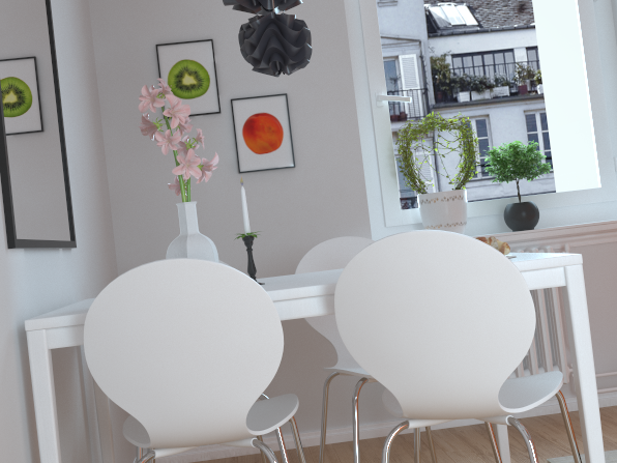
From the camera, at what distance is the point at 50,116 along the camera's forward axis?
268 cm

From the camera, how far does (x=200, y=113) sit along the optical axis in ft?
12.9

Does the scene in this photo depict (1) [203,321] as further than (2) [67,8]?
No

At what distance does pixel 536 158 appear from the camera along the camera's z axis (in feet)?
13.0

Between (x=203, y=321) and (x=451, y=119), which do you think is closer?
(x=203, y=321)

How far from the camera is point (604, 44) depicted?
4.27 metres

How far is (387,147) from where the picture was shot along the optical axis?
13.6 feet

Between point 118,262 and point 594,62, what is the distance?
7.70ft

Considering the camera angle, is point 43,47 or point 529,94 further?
point 529,94

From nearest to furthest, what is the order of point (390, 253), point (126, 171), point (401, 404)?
point (390, 253)
point (401, 404)
point (126, 171)

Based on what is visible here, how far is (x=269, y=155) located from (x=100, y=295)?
6.79ft

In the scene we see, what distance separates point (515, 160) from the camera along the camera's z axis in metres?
4.02

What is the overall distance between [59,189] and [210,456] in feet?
5.35

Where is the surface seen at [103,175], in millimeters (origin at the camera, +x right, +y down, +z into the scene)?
(-845, -230, 3762)

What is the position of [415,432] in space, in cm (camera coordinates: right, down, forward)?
(29, 55, 252)

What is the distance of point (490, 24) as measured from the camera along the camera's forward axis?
4.22m

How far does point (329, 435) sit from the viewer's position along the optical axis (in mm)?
3935

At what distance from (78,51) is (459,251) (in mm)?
2085

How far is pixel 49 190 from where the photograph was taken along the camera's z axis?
100 inches

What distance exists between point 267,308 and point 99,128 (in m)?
2.09

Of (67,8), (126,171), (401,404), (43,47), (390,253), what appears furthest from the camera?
(126,171)

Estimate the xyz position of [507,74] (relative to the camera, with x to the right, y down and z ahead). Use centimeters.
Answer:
(92, -73, 422)

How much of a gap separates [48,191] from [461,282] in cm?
123
